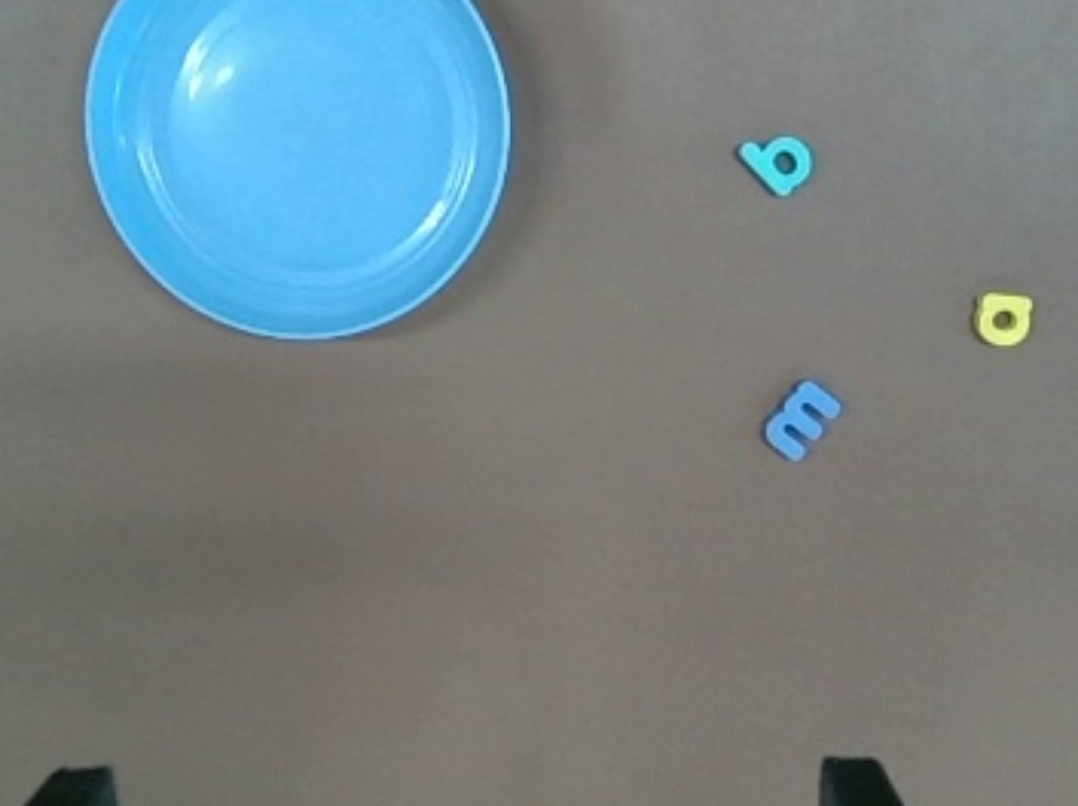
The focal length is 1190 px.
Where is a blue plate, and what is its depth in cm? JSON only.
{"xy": [300, 123], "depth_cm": 56.6}
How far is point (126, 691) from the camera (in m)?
0.621
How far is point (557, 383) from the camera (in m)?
0.588
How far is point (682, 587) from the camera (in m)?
0.604
